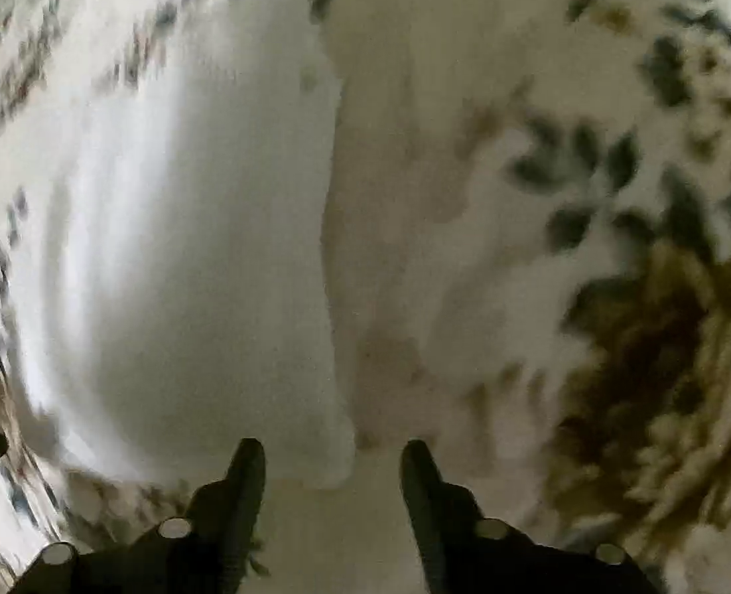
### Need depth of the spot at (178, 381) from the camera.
about 19.9 centimeters

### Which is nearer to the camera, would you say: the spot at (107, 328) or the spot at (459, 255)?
the spot at (459, 255)

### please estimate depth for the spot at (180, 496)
about 19.7 centimeters

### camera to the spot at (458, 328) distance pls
about 15.8 centimeters

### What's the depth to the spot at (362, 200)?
about 17.2 centimeters

